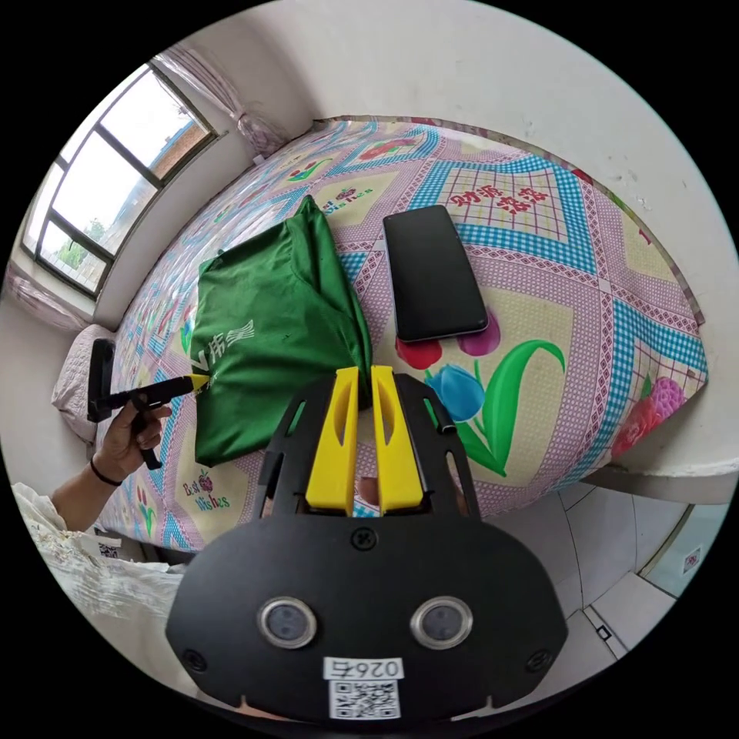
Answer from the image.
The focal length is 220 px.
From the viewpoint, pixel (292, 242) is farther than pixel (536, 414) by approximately 14.4 cm.
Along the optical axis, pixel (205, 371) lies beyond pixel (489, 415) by 13.0 cm.
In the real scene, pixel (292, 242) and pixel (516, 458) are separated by 44.4 cm, point to point.
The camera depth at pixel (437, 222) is 25.3 cm.
